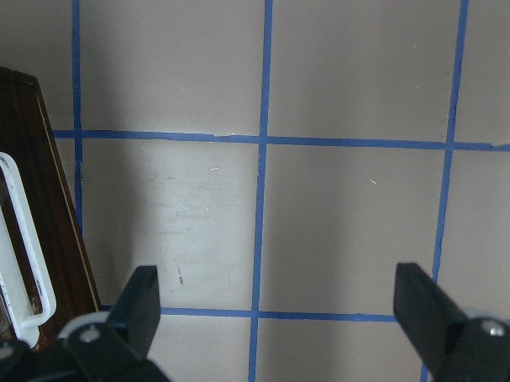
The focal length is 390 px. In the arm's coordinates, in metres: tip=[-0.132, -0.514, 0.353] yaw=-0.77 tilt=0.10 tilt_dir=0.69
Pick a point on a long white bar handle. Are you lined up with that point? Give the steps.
Long white bar handle: at (25, 322)
Spot straight below the gripper: (260, 180)
Offset right in the image ≈ -0.218 m
Offset up in the image ≈ -0.110 m
Image right, in the arm's axes = (cos(yaw), sin(yaw)) = (cos(-0.77), sin(-0.77)) = (0.718, -0.696)
Image up, in the arm's axes = (-sin(yaw), cos(yaw)) = (0.696, 0.718)
Move = offset right × image right + offset up × image up = -0.218 × (0.718, -0.696) + (-0.110) × (0.696, 0.718) = (-0.233, 0.073) m
New position = tip + move = (-0.132, -0.514) + (-0.233, 0.073) = (-0.365, -0.441) m
Length of the move = √((-0.233)² + 0.073²) = 0.244 m
Lined up (within 0.02 m)? 0.244 ≥ 0.02, so no
